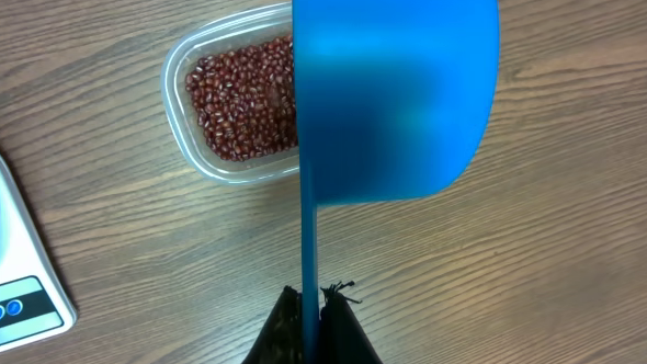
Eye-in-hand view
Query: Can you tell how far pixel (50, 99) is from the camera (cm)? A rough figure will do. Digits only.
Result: 30
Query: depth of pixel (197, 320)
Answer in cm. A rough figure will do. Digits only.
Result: 35
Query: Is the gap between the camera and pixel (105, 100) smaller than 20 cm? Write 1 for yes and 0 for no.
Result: 0
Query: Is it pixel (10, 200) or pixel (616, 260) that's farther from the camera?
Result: pixel (616, 260)
